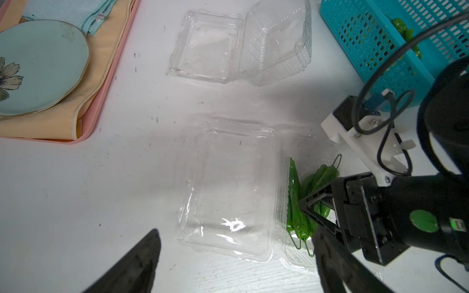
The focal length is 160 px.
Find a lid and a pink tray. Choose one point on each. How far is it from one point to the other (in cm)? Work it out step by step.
Lid: pixel (228, 211), depth ≈ 26.3 cm
Pink tray: pixel (90, 117), depth ≈ 28.6 cm
Difference across the image ≈ 28.1 cm
Depth difference = 28.6 - 26.3 = 2.3 cm
Distance = sqrt(difference across the image^2 + depth difference^2) = sqrt(28.1^2 + 2.3^2) = 28.2 cm
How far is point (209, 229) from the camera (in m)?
0.255
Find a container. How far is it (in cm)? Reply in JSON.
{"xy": [227, 49], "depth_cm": 35.7}
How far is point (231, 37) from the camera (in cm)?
36.6
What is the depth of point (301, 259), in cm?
24.9
